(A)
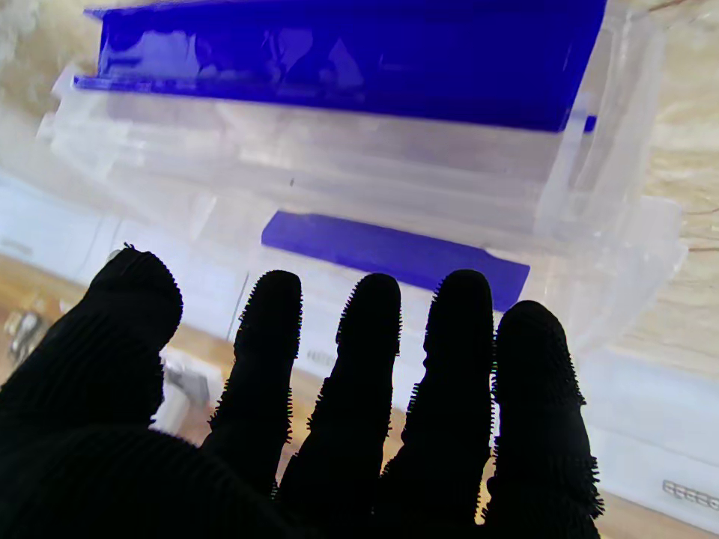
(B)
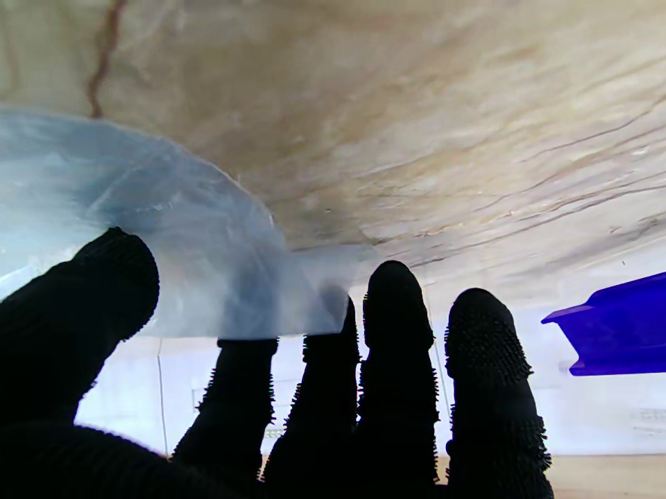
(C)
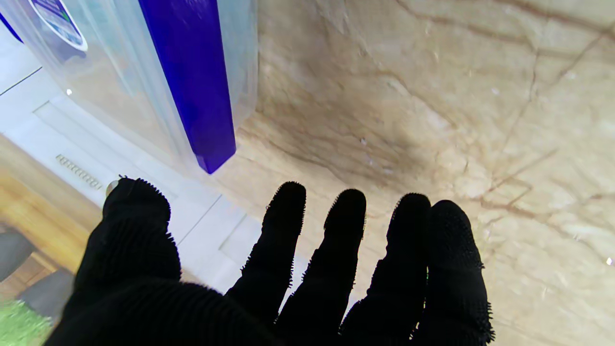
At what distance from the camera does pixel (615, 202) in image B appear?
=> Approx. 11.5 cm
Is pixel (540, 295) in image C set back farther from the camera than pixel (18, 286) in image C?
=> Nope
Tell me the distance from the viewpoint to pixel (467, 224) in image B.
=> Approx. 12.0 cm
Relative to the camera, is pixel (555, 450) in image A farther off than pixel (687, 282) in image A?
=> Nope
